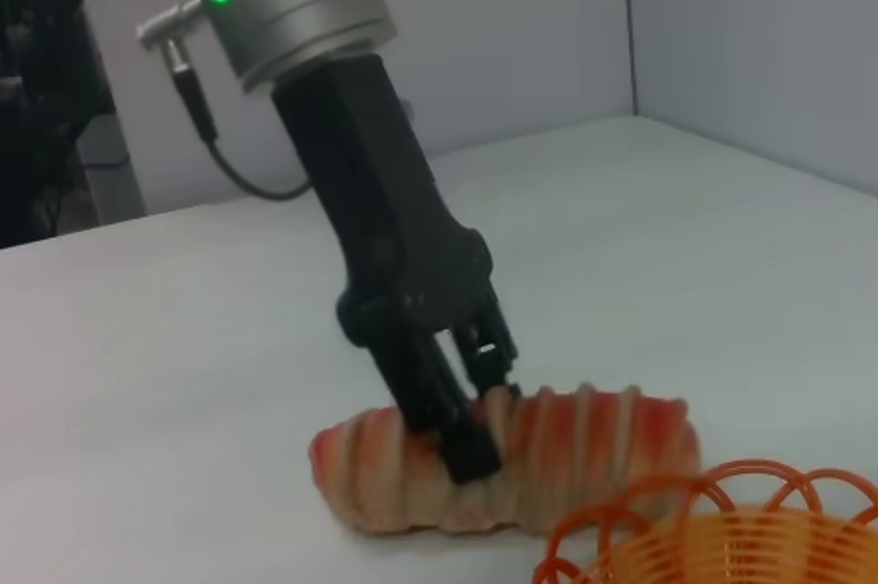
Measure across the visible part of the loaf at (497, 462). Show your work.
Physical size: about 14.3 cm
Opposite edges: (314, 470), (699, 454)
Apparent size = sqrt((699 - 314)^2 + (470 - 454)^2) = 385 px
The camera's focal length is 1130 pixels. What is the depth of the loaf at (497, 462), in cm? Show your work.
Depth = focal length * physical size / apparent size = 1130 * 14.3 / 385 = 42.0 cm
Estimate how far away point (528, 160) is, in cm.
90.4
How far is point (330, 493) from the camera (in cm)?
42.3
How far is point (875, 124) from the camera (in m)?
0.718
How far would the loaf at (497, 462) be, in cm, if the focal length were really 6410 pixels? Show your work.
Depth = focal length * physical size / apparent size = 6410 * 14.3 / 385 = 238.1 cm
